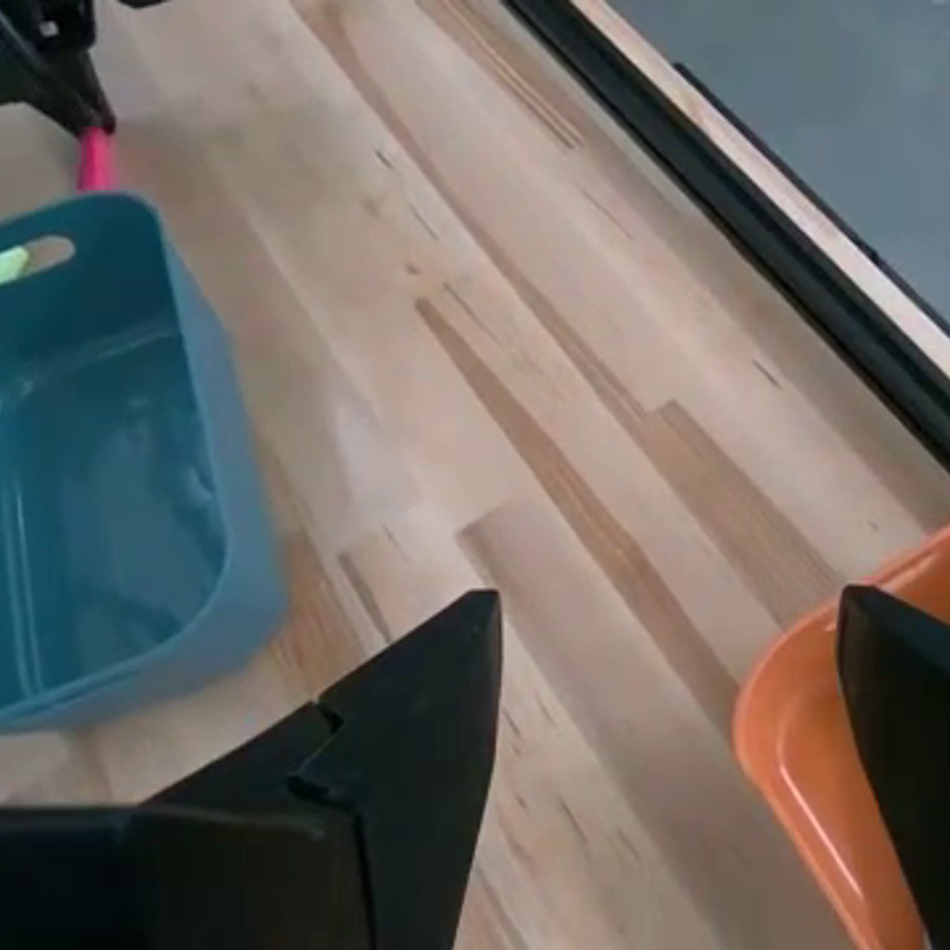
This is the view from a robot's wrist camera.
[request] Moving the gripper left: does that take it toward the glossy teal plastic bin at column 88, row 552?
[reply] Yes
[request] Does a forward translation of 50 cm carry the gripper's fingertips past the point level with the glossy teal plastic bin at column 88, row 552?
[reply] Yes
